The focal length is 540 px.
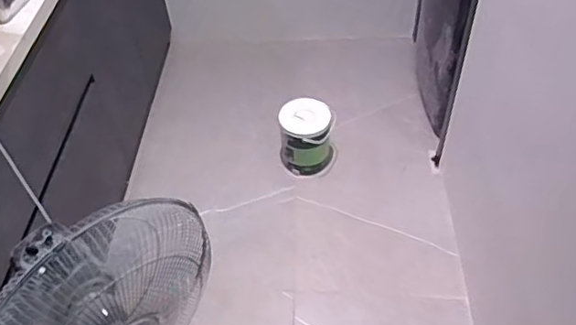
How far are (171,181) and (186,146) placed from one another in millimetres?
152

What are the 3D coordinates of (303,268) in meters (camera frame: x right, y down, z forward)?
(0.038, 0.310, 1.637)

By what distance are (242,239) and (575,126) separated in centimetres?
91.8

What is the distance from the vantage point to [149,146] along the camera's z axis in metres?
1.941

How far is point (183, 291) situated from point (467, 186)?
2.688 feet

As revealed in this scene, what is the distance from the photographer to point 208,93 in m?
2.128

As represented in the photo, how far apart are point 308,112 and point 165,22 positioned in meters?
1.048

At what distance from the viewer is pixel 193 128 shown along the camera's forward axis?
2.046 meters

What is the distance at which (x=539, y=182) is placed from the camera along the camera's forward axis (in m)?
1.337

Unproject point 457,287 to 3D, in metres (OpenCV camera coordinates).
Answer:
(0.469, 0.350, 1.628)

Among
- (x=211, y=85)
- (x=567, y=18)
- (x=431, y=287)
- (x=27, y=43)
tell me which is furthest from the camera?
(x=211, y=85)

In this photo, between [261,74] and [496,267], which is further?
[261,74]

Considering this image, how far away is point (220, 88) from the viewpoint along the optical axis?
6.996 feet

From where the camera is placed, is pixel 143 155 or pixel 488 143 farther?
pixel 143 155

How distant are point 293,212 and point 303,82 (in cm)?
60.2

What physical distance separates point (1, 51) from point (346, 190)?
44.65 inches

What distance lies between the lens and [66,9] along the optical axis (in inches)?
55.56

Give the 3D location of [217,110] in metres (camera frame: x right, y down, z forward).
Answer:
(-0.281, -0.205, 2.100)

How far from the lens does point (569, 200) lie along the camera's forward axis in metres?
1.336

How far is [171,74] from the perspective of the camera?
2.189 meters

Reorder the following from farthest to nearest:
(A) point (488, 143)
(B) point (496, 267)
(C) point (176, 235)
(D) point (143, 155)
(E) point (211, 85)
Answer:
(E) point (211, 85), (D) point (143, 155), (B) point (496, 267), (A) point (488, 143), (C) point (176, 235)

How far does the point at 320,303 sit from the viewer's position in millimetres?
1577

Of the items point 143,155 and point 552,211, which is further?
point 143,155
